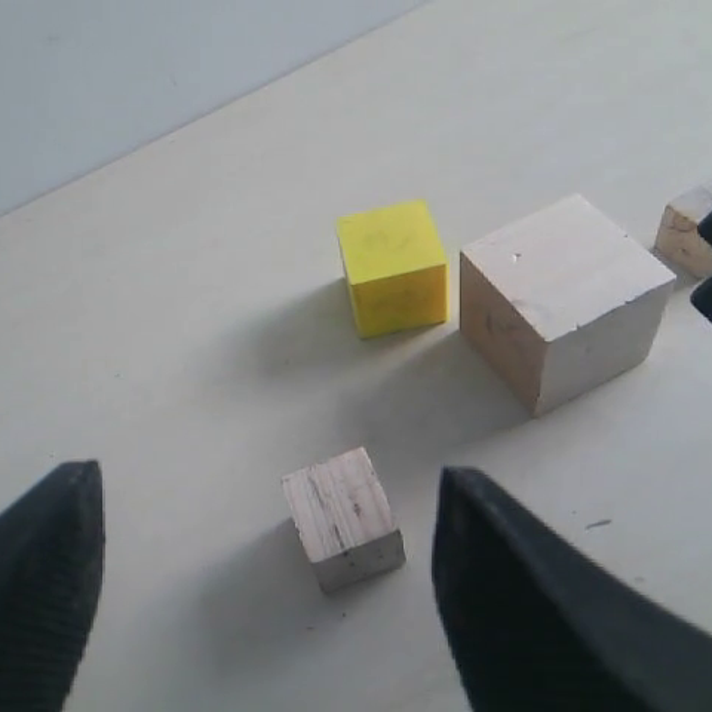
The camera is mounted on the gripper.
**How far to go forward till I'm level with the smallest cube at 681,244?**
35.7 cm

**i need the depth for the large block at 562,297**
39.0 cm

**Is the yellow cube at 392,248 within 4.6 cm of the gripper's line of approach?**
nope

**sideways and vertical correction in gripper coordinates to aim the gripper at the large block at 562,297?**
right by 15.5 cm, then down by 5.2 cm

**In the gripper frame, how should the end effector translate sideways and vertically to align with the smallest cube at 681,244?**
right by 26.2 cm, then down by 4.6 cm

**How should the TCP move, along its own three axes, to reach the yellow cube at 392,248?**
right by 7.7 cm, then down by 4.6 cm, then forward by 34.8 cm

